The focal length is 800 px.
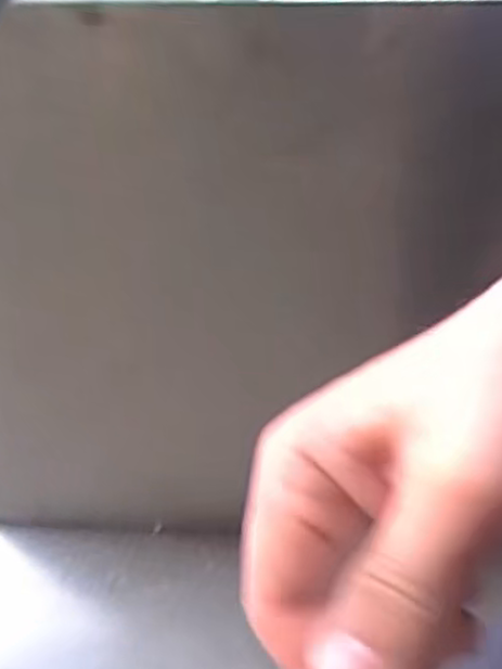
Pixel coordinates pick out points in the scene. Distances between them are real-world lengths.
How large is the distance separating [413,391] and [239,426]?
0.848m

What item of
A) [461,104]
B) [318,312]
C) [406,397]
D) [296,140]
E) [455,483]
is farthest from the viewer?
[318,312]

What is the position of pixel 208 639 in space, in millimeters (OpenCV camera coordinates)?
(-64, 489, 1334)

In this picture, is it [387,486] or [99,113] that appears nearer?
[387,486]

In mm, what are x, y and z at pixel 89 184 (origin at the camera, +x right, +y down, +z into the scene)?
(-155, -146, 785)

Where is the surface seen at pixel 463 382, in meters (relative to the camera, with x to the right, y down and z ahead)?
(0.062, 0.014, 0.230)

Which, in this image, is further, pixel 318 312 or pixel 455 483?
pixel 318 312

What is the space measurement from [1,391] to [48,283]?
0.826ft

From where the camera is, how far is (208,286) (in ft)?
2.876

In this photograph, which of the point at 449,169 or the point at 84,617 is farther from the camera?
the point at 84,617

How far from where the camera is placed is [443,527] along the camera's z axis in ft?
0.680

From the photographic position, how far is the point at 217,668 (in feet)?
4.312

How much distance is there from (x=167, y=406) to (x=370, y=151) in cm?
52.4

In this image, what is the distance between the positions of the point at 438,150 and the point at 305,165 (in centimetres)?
12.1

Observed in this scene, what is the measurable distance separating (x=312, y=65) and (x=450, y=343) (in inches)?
16.88

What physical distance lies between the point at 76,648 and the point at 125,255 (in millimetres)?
787

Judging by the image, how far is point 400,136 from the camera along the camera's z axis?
63.6 centimetres

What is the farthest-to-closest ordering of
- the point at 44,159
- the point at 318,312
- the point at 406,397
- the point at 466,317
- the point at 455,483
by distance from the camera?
the point at 318,312 → the point at 44,159 → the point at 466,317 → the point at 406,397 → the point at 455,483

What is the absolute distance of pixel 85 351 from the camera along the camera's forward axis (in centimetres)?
101.9

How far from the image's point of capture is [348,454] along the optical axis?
0.231m

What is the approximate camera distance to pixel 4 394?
3.657 ft

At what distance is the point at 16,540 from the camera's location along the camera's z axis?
1.475 metres

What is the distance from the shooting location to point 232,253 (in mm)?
825
